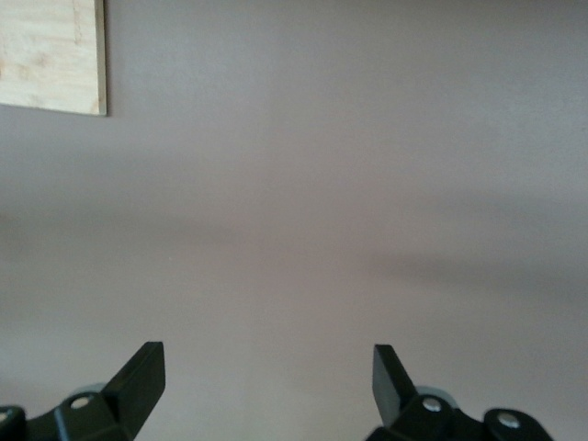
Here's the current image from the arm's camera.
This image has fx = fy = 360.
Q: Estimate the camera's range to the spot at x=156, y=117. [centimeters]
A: 48.8 cm
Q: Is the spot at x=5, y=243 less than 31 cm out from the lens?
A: no
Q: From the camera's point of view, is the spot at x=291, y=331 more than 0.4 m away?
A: yes
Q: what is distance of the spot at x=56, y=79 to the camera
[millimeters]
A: 481 mm
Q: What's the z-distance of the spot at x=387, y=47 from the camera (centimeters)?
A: 42.6 cm
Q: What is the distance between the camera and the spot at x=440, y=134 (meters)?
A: 0.445 m
